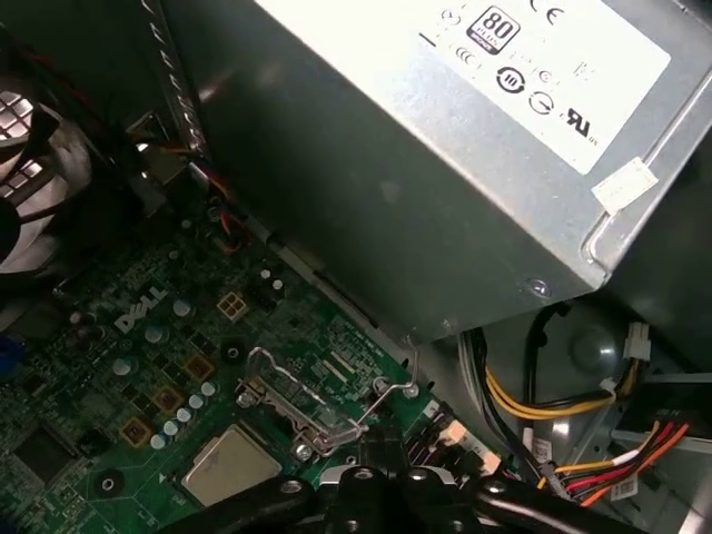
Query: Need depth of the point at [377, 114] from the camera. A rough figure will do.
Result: 9 cm.
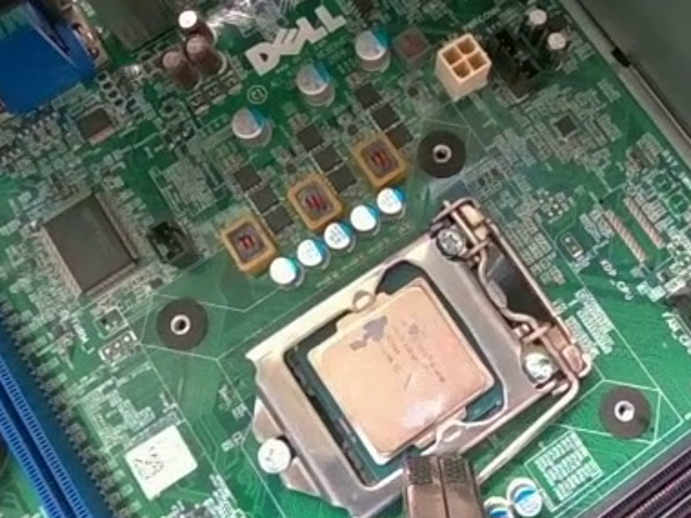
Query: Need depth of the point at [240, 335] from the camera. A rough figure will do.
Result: 17 cm.
